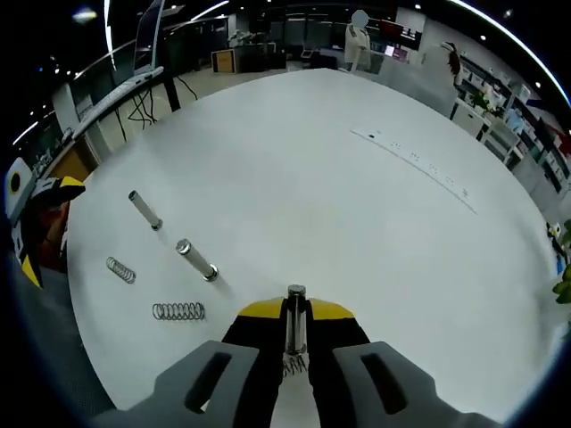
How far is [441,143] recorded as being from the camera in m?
0.356

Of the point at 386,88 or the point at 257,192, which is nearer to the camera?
the point at 257,192

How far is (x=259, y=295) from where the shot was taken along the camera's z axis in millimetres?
155

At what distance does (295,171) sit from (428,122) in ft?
1.754

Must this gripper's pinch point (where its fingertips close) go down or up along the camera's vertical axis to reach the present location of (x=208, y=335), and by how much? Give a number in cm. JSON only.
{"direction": "down", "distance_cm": 4.1}

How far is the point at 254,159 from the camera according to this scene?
262mm

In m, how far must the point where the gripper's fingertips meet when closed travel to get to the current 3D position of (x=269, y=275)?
0.049

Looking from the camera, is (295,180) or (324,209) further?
(295,180)

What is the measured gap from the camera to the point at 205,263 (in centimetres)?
14.3

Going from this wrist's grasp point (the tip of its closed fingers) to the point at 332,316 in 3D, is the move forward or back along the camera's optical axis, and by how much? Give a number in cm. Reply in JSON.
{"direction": "back", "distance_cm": 4.1}

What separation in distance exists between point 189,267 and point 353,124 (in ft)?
1.246

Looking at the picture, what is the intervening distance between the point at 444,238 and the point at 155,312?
1.152 ft

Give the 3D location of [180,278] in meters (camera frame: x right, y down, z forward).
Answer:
(-0.112, 0.061, 0.158)

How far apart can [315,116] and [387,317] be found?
0.374 metres

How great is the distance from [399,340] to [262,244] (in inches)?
6.52

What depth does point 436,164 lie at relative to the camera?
290 millimetres

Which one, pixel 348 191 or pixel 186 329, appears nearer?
pixel 186 329

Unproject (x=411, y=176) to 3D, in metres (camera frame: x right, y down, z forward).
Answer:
(0.194, -0.067, 0.258)

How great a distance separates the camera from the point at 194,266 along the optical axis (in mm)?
133

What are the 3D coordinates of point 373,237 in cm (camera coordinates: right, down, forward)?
(8.8, 2.2, 19.2)

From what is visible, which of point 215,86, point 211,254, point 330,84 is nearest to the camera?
point 211,254

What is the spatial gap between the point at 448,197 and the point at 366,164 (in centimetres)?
16.0

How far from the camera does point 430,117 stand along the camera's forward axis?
1.561 feet

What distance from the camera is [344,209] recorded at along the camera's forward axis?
0.213 m

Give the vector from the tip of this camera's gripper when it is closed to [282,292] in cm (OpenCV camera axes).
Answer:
(-1.3, 0.5, 3.2)

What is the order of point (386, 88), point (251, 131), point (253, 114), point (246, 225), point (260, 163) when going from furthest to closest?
point (386, 88) → point (253, 114) → point (251, 131) → point (260, 163) → point (246, 225)

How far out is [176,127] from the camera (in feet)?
1.120
